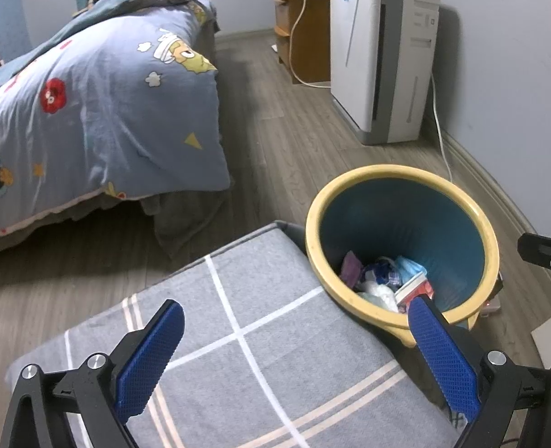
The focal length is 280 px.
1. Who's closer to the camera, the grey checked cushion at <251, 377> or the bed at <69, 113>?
the grey checked cushion
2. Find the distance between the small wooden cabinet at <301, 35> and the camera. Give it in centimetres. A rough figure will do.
112 centimetres
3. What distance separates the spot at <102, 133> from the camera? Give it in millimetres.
433 millimetres
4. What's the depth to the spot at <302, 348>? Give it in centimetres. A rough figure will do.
27 centimetres
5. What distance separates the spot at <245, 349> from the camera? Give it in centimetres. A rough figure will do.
28 centimetres
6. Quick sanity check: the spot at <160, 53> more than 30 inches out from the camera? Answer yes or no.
no
